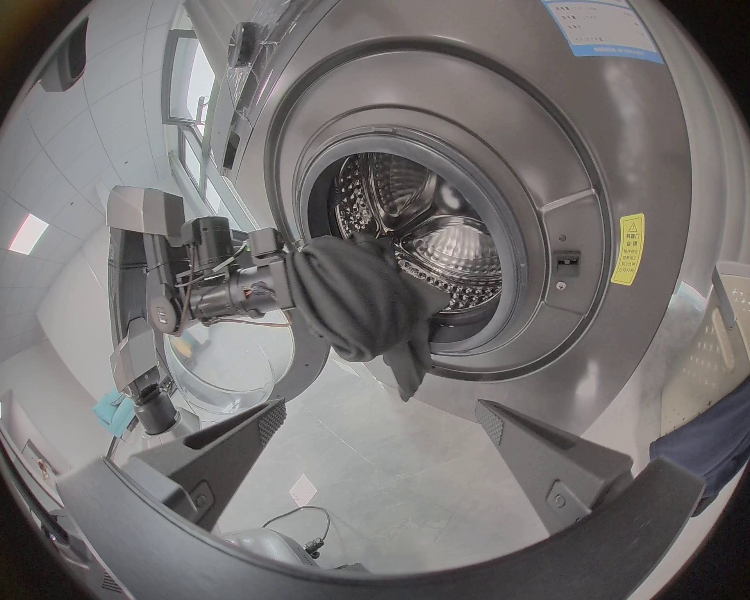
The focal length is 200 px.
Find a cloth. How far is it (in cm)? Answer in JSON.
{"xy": [352, 294], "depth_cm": 15.7}
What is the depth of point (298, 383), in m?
0.47
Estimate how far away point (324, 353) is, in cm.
45.3
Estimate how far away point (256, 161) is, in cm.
24.1
